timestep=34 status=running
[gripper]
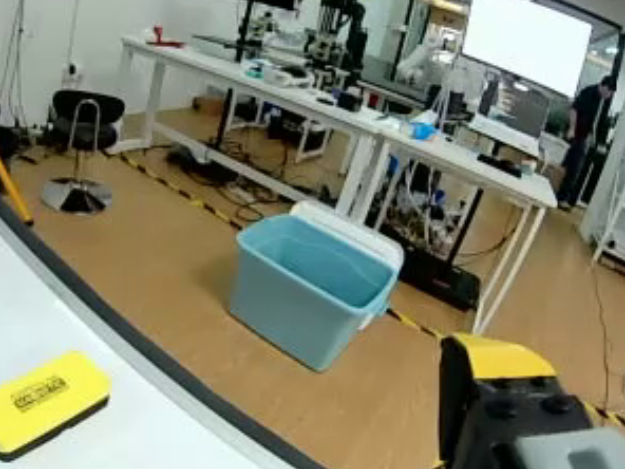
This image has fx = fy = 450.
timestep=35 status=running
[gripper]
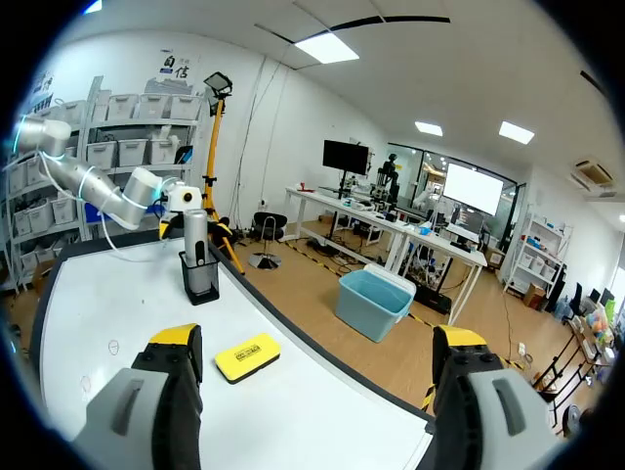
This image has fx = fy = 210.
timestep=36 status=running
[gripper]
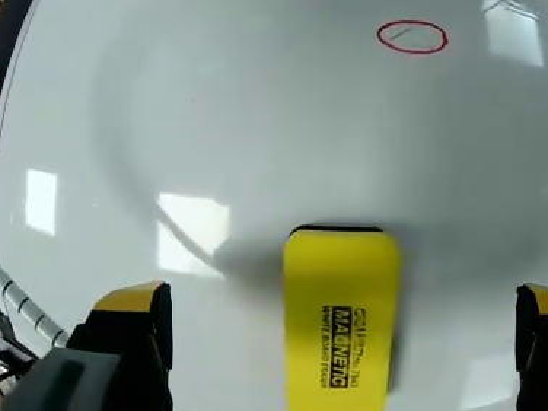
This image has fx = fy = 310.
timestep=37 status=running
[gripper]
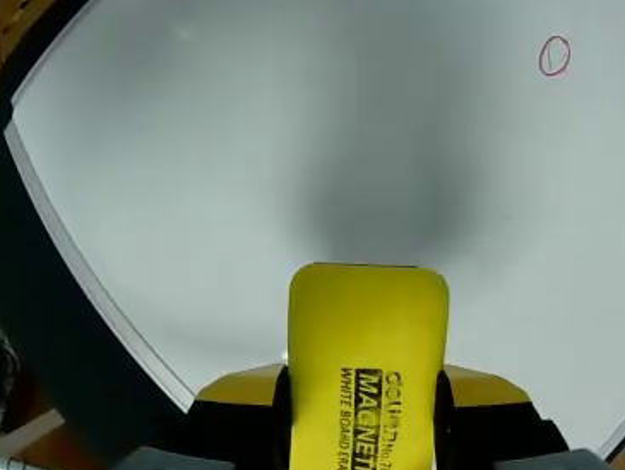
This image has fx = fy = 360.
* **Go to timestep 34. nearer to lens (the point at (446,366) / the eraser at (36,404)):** The point at (446,366)
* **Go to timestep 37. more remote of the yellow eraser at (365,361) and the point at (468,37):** The point at (468,37)
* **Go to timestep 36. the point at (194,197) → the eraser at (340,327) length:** 0.10 m
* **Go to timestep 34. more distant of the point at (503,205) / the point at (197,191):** The point at (503,205)
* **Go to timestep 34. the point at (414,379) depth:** 1.64 m
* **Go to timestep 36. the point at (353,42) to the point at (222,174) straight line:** 0.10 m
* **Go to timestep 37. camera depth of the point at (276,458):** 0.07 m
